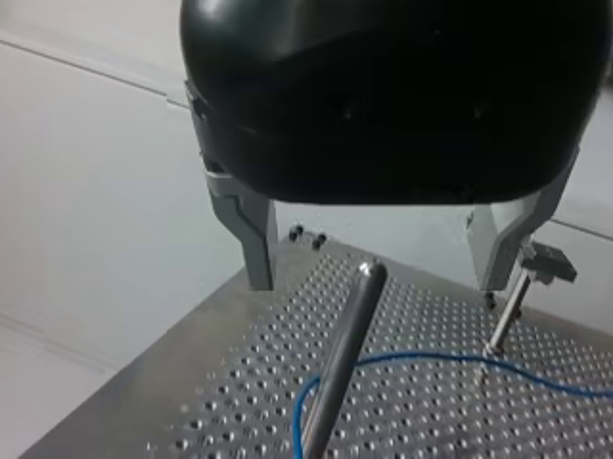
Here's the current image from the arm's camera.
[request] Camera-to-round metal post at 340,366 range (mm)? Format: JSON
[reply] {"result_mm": 222}
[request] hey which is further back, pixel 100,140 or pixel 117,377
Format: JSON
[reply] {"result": "pixel 100,140"}
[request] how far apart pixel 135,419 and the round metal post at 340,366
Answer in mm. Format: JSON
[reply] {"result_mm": 165}
